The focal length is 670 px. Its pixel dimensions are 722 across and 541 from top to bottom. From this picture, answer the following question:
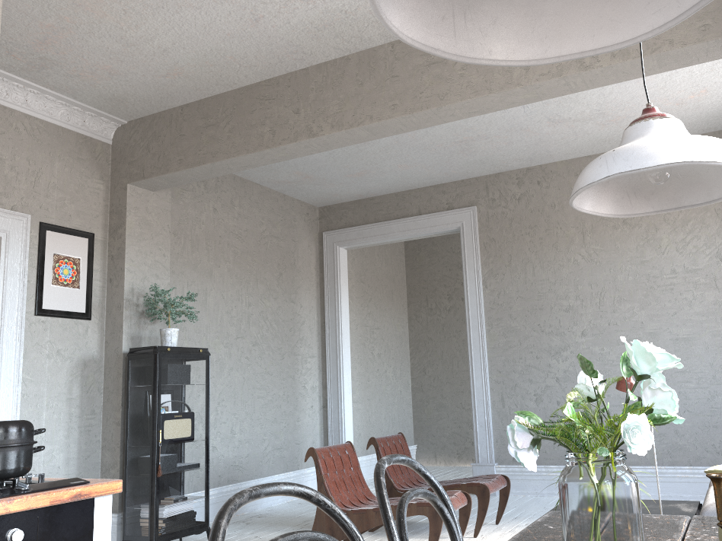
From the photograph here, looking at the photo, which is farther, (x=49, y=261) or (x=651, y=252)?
(x=651, y=252)

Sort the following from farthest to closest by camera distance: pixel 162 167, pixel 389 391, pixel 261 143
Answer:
1. pixel 389 391
2. pixel 162 167
3. pixel 261 143

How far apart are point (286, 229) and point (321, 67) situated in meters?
3.16

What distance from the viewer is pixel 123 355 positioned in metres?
5.21

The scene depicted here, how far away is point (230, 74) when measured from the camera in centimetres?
477

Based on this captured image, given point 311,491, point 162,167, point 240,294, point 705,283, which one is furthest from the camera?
point 240,294

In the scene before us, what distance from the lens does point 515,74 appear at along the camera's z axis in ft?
12.8

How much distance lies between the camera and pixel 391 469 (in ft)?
17.4

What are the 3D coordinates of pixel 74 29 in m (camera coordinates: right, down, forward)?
(-1.73, -1.46, 4.16)

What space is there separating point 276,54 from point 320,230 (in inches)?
149

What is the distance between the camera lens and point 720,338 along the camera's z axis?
5852 millimetres

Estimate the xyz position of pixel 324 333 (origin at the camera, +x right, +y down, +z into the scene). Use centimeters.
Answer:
(-43, 74, 794)

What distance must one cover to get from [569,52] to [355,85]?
149 inches

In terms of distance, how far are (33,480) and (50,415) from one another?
10.3ft

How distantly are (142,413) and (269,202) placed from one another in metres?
3.07

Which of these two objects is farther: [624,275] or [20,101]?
[624,275]

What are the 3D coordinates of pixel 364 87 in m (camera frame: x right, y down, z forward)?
(0.02, -1.20, 4.43)

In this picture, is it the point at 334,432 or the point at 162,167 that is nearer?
the point at 162,167

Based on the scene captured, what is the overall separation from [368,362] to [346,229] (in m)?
1.94

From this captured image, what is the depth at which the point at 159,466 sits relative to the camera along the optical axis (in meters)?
4.80

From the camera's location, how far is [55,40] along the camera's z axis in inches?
169

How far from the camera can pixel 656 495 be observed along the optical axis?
5920 mm

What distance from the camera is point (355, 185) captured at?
7.40m
